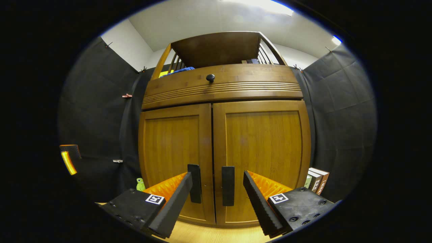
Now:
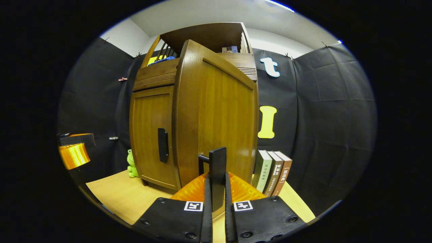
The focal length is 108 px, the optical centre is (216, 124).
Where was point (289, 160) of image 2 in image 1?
[327, 174]
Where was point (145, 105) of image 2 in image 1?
[161, 129]
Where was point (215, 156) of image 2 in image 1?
moved
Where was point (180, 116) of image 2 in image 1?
moved
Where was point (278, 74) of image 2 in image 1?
hidden
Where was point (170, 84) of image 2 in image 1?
[199, 102]
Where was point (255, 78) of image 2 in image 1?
[300, 94]
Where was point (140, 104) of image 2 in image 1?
[153, 127]
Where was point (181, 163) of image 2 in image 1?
moved
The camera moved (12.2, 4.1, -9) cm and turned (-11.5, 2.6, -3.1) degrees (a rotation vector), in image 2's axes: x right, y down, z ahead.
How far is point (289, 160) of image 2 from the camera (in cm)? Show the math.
In image 1: (327, 174)
Lens distortion: too large to triangulate
Depth ≈ 37.7 cm
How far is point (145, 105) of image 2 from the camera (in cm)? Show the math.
In image 1: (161, 129)
Lens distortion: too large to triangulate
Depth ≈ 38.9 cm
